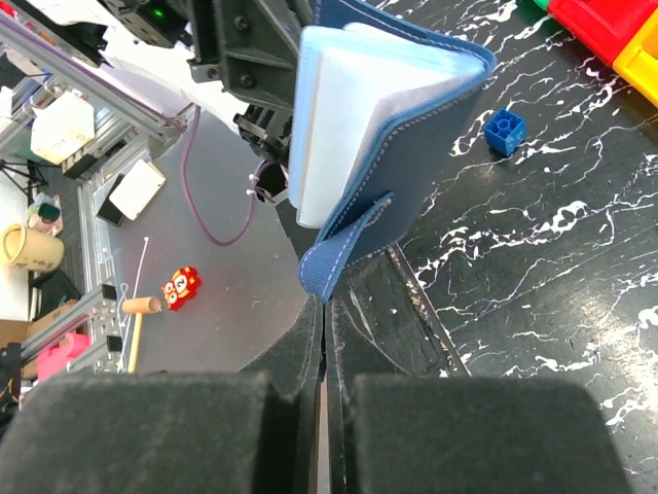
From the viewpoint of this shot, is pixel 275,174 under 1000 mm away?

yep

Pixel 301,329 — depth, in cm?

About 11 cm.

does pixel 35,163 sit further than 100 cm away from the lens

yep

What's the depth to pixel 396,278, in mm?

I'd say 521 mm.

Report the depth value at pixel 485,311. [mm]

About 456 mm from the camera.

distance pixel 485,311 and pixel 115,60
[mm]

About 542 mm.

